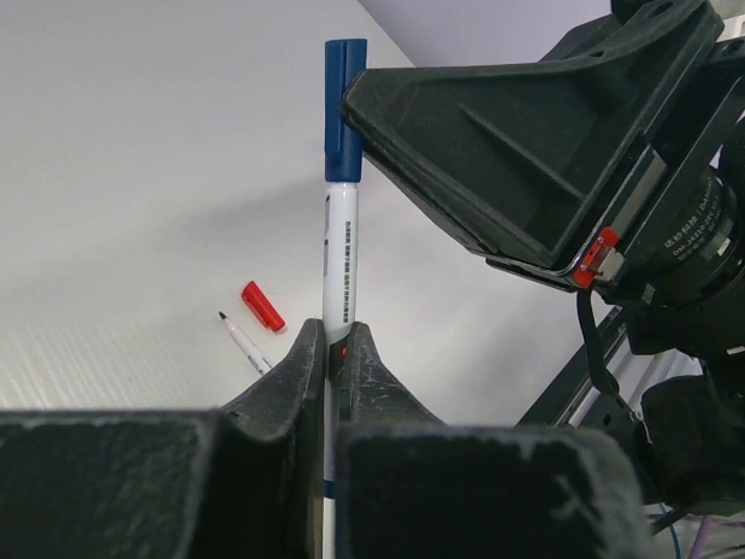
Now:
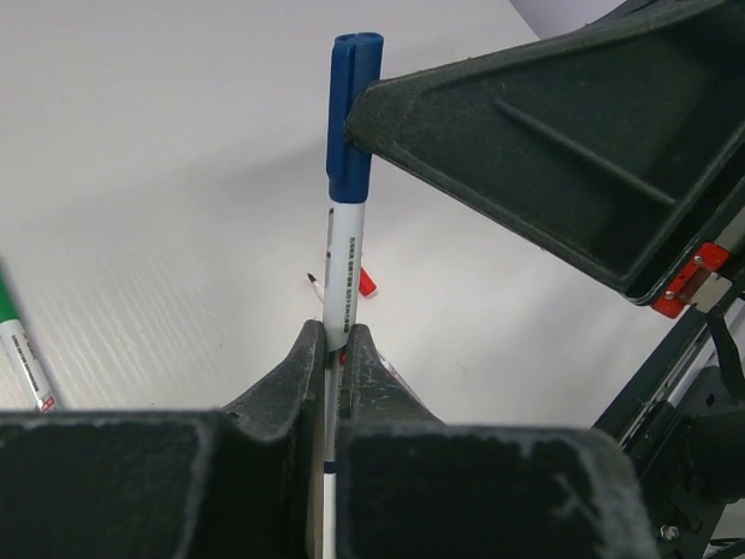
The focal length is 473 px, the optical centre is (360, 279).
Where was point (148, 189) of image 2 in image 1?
[66, 237]
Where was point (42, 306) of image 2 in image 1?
out of view
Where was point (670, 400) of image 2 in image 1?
[571, 422]
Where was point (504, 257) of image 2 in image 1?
[411, 295]
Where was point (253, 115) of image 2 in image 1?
[173, 170]
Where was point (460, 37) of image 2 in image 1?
hidden
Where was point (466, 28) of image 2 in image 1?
hidden
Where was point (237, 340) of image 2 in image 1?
[146, 374]
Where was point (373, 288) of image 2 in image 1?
[282, 325]
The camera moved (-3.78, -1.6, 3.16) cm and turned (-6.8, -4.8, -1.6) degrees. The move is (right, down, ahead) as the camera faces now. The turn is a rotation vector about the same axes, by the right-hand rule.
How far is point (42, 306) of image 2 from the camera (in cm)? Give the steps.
In image 1: out of view, so can't triangulate
Estimated depth ≈ 24.2 cm
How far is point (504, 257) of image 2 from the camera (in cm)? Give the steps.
In image 1: (411, 295)
Lens distortion: small
With the camera's turn undone = (411, 295) rotated by (6.8, 4.8, 1.6) degrees = (452, 241)
Disparity in x = 452 - 504 = -52 px
Pixels from centre = 452 - 360 = 92 px
Depth = (focal length * move right - pixels from centre * move ahead) / disparity = (473 * (-3.78) - 92 * 3.16) / (-52) = (-1787.94 - 290.72) / (-52) = -2078.66 / (-52) = 40.0 cm
